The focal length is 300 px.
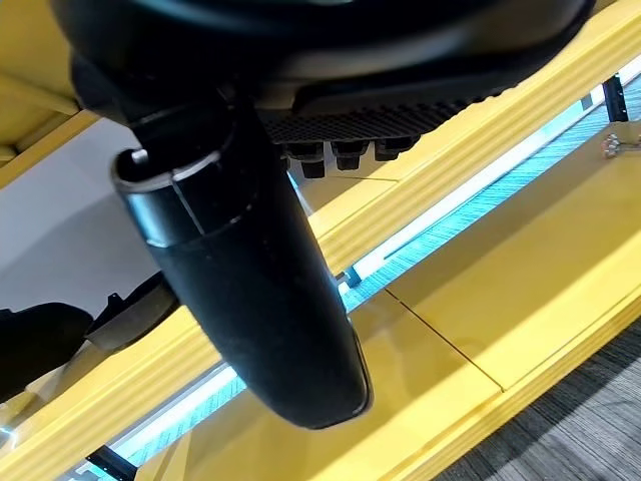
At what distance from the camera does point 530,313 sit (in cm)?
53.3

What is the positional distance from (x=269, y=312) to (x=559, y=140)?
4.701 feet

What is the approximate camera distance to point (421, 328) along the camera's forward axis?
0.658 meters

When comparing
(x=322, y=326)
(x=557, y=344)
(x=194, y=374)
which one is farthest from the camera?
(x=557, y=344)

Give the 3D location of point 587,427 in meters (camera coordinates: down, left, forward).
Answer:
(0.312, -0.472, 0.525)

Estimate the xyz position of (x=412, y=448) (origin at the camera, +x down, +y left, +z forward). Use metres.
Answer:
(0.315, -0.149, 0.483)

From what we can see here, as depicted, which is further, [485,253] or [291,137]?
[485,253]

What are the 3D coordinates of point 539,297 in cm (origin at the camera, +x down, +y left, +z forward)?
(8.5, -39.7, 54.6)

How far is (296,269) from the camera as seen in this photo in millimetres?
60

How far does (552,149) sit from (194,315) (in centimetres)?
140.6

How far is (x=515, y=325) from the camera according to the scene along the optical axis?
53.2 cm

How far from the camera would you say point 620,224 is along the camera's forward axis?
21.82 inches

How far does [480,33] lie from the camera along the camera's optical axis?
0.042 m

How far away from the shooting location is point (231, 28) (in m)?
0.041

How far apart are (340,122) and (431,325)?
65.6cm

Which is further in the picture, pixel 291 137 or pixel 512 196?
pixel 512 196

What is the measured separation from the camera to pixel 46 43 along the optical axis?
418 mm

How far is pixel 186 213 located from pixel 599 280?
0.662m

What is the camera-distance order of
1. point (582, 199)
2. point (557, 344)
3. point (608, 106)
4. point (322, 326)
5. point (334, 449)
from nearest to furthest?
point (322, 326), point (557, 344), point (334, 449), point (582, 199), point (608, 106)

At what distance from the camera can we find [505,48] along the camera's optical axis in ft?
0.145

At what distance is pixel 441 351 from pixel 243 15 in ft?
2.096

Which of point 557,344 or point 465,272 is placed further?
point 465,272

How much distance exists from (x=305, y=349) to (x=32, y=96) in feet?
2.154
